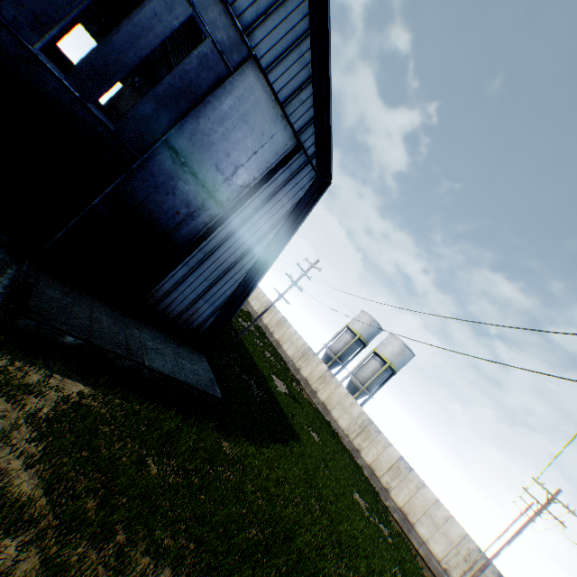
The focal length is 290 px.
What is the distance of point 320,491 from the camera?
15.3 meters

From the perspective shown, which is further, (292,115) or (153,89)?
(292,115)

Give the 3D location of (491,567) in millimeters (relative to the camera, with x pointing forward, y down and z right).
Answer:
(19172, 18543, 13510)

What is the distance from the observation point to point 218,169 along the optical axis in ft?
38.4

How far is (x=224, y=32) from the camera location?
376 inches

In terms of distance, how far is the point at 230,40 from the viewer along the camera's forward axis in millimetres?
9742

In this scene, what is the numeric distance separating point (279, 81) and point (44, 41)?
7.28m

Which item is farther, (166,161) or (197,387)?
(197,387)

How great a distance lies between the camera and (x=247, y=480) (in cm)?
1045

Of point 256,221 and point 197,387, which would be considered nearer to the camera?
point 197,387

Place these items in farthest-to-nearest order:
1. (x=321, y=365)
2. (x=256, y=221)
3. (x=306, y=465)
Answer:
1. (x=321, y=365)
2. (x=306, y=465)
3. (x=256, y=221)

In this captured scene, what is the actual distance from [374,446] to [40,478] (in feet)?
87.4

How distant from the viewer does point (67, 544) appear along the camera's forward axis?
5180 millimetres

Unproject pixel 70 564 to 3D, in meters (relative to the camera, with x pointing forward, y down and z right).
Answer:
(4.84, 4.64, -3.65)

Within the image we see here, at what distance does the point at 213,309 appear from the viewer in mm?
14922

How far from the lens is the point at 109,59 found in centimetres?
859

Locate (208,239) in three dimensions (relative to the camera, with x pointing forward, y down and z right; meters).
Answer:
(12.96, -2.21, -3.58)

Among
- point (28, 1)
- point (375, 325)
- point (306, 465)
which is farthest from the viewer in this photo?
point (375, 325)

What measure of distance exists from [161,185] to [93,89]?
326cm

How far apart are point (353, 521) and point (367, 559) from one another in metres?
1.68

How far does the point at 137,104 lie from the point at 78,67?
5.26 ft

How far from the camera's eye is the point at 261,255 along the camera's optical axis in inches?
575

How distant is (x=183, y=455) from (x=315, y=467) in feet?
36.3
